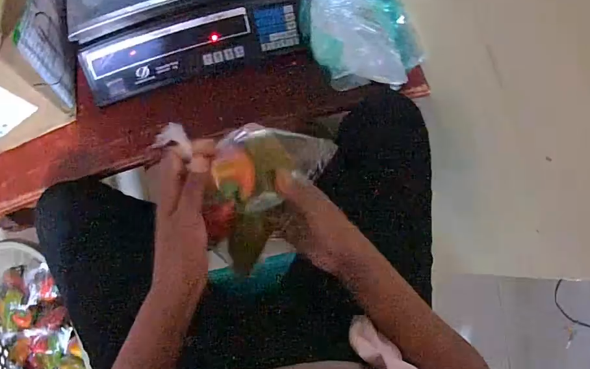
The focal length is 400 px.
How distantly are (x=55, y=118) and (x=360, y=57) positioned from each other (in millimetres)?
480

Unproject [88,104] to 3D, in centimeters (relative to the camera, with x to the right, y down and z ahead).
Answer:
(-32.0, -13.5, 56.5)

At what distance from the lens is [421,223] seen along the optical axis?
0.512 meters

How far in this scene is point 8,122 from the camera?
45.5 cm

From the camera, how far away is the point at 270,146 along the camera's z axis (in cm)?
38.6

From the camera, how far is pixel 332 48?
581mm

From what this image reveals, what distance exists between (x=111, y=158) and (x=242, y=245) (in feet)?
0.959

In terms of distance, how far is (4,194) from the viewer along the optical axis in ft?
1.769

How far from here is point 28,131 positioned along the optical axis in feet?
1.785

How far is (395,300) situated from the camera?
0.380m

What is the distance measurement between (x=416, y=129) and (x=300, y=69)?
19.2 centimetres

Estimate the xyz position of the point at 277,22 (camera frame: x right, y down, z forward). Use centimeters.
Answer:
(-2.0, -24.4, 56.9)

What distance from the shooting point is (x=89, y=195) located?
526 millimetres

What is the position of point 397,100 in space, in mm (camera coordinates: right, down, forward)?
(147, -121, 551)

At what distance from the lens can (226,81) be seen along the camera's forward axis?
0.577 m
